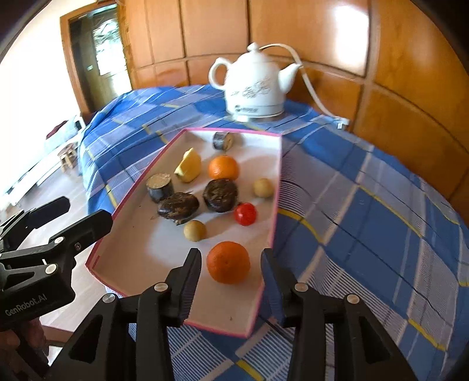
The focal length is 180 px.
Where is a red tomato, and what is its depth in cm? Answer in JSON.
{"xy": [245, 214], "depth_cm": 19.3}
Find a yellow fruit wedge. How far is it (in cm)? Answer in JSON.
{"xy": [189, 166], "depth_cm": 24.6}
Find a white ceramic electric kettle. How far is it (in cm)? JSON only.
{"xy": [255, 83], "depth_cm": 32.1}
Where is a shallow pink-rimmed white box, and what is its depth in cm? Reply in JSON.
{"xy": [275, 187], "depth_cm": 21.8}
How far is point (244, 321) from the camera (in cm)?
13.8
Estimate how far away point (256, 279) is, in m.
0.164
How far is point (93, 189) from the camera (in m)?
0.262
